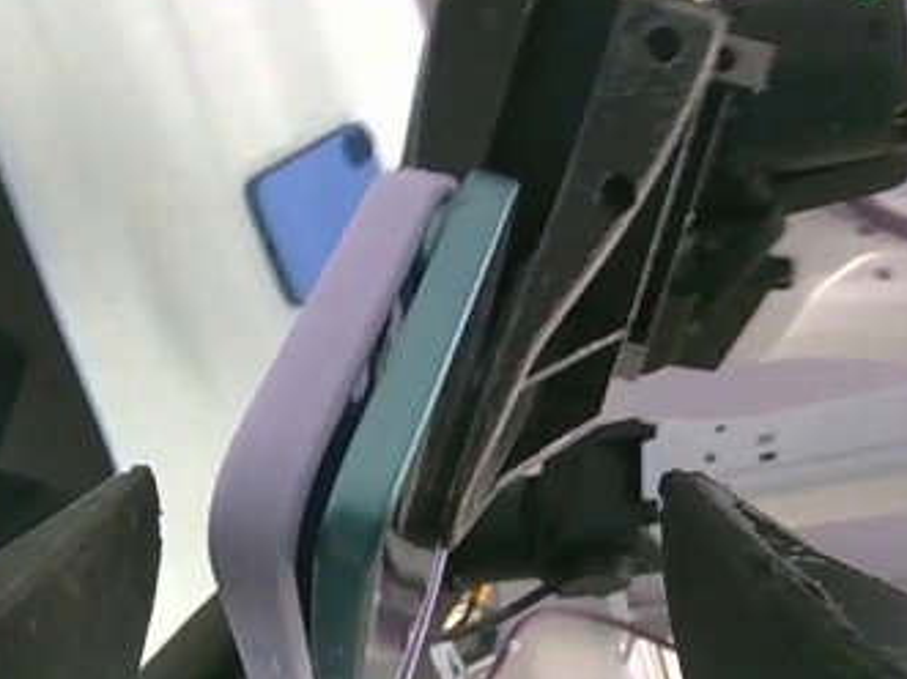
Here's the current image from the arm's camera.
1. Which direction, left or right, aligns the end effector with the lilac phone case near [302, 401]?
left
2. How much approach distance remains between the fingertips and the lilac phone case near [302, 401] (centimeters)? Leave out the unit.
0.5
